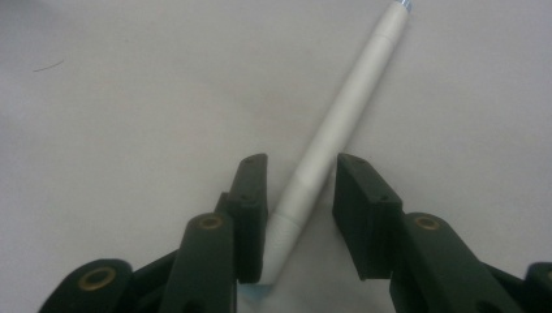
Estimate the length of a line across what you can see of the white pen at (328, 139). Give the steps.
Actual size ~ 1.3 cm
Endpoints: (317, 133), (344, 147)
Size in pixels = sqrt((344 - 317)**2 + (147 - 133)**2) = 30 px
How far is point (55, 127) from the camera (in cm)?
12.7
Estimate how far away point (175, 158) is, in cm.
12.0
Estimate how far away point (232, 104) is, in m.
0.13
